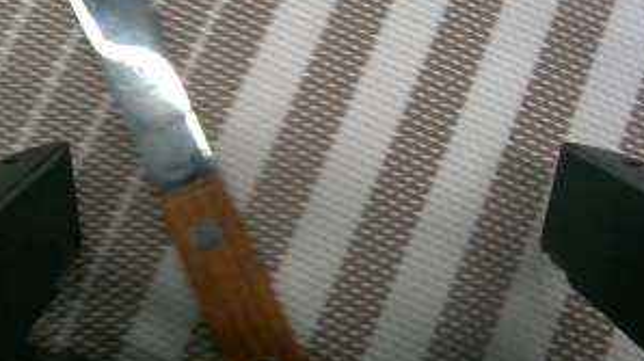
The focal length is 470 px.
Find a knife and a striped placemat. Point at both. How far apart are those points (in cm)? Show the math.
Knife: pixel (253, 342), depth ≈ 8.9 cm
Striped placemat: pixel (433, 22), depth ≈ 10.2 cm
Difference across the image ≈ 7.5 cm
Depth difference = 10.2 - 8.9 = 1.3 cm
Distance = √(difference across the image² + depth difference²) = √(7.5² + 1.3²) = 7.6 cm
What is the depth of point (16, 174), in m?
0.070
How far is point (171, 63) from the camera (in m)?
0.101
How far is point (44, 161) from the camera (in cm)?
7.4
